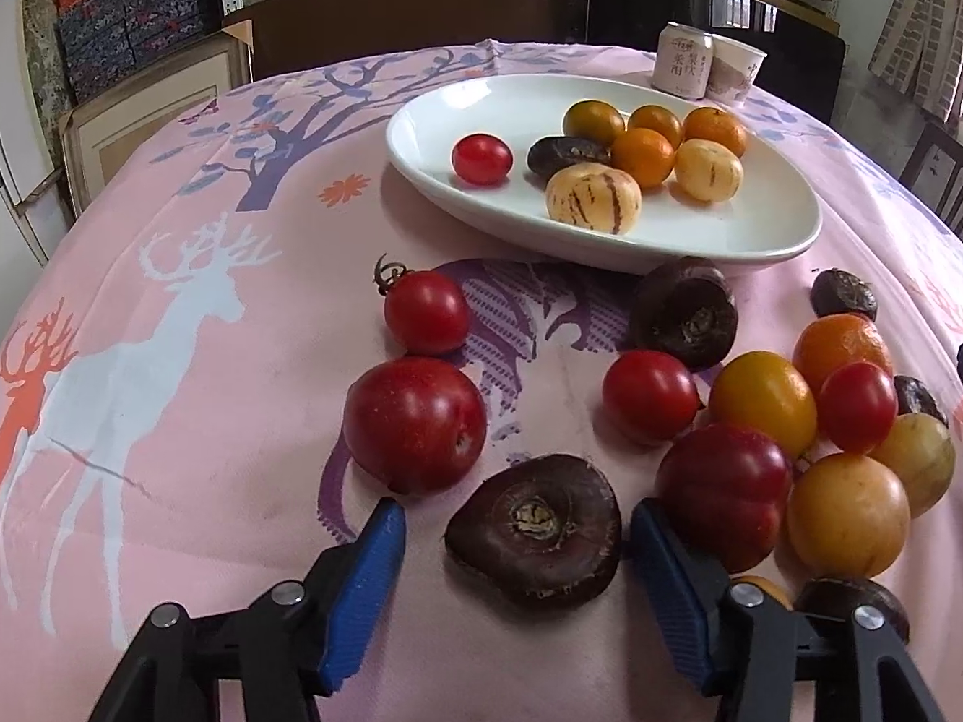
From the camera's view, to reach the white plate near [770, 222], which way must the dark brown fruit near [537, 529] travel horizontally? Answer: right
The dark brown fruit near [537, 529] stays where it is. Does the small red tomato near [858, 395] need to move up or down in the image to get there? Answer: down
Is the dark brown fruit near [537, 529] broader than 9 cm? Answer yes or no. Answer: no
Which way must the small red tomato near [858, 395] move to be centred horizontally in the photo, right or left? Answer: left
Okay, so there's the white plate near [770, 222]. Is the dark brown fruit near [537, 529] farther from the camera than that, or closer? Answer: closer
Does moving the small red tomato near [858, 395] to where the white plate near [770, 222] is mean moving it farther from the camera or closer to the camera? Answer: farther
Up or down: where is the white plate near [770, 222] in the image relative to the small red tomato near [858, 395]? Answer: up
